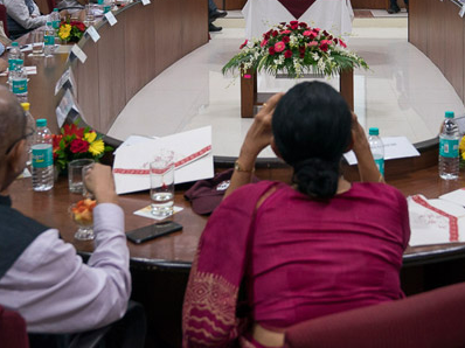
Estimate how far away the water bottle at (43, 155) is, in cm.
264.3
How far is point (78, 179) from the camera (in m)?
2.582
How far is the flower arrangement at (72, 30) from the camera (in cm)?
592.4
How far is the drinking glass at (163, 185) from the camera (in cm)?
244.7
